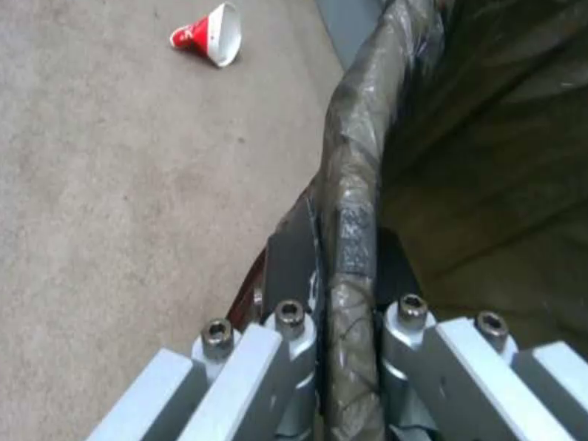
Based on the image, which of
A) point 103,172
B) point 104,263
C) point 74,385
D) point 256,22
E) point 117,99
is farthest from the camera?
point 256,22

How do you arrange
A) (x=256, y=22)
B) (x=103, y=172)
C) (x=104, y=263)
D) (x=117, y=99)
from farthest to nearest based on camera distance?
(x=256, y=22) → (x=117, y=99) → (x=103, y=172) → (x=104, y=263)

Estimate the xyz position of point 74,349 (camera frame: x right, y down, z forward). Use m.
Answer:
(-0.222, 0.098, 0.354)

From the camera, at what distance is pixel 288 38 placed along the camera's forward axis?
0.915 m

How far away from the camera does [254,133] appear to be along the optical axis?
0.662 metres

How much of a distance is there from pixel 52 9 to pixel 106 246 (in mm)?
401

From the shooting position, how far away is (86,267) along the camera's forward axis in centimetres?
40.3

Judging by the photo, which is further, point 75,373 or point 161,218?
point 161,218

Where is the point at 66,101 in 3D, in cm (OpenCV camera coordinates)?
(-33.5, -13.2, 51.6)

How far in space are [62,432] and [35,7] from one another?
1.804ft

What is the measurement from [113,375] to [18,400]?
0.080 m

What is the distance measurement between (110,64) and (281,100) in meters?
0.326

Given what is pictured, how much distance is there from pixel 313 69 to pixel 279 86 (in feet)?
0.460

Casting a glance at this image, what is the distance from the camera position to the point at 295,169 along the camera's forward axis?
2.152 feet

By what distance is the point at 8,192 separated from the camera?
409 mm

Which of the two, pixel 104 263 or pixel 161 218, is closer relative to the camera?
pixel 104 263

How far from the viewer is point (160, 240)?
46.4cm

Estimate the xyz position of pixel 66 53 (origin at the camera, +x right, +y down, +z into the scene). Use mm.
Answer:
(-368, -202, 565)

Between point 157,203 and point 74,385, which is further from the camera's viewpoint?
point 157,203

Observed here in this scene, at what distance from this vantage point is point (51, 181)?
0.441m

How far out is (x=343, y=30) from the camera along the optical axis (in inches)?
36.76

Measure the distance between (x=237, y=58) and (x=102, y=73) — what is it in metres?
0.282

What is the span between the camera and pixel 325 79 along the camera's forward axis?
2.885 ft
